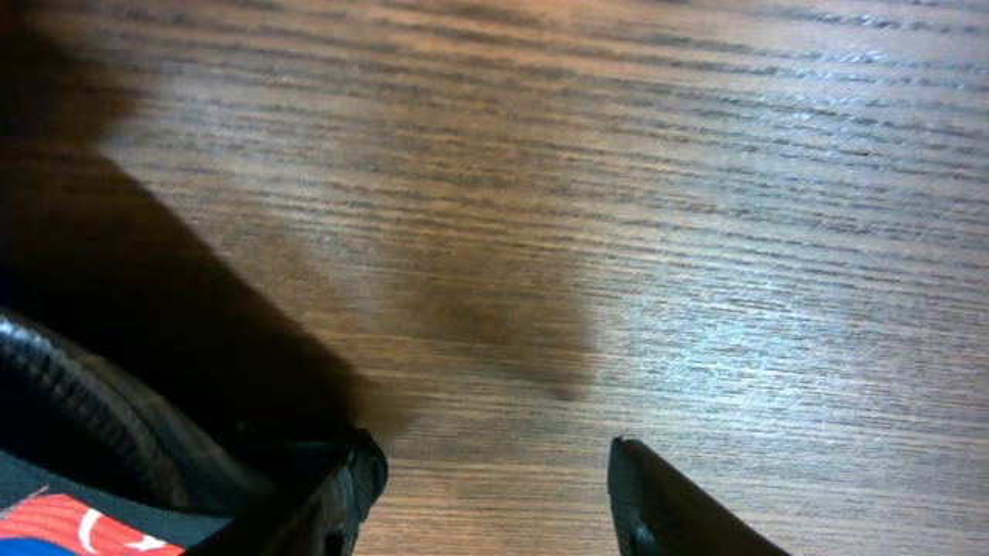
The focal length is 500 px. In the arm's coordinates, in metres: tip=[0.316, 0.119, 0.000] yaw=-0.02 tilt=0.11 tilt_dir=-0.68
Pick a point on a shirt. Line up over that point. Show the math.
Shirt: pixel (70, 524)
Where the gripper would land: (484, 414)
Gap right in the image ~ -0.086 m
Gap up in the image ~ -0.018 m
Image right, in the arm's axes = (cos(yaw), sin(yaw)) = (cos(-0.02), sin(-0.02)) = (1.000, -0.020)
Image up, in the arm's axes = (-sin(yaw), cos(yaw)) = (0.020, 1.000)
Move = gap right * image right + gap up * image up = -0.086 * (1.000, -0.020) + (-0.018) * (0.020, 1.000) = (-0.086, -0.016) m
Goal = tip + move = (0.316, 0.119) + (-0.086, -0.016) = (0.230, 0.103) m
Length of the move = sqrt((-0.086)**2 + (-0.016)**2) = 0.087 m
Lined up before moving (within 0.02 m)? 0.087 >= 0.02, so no
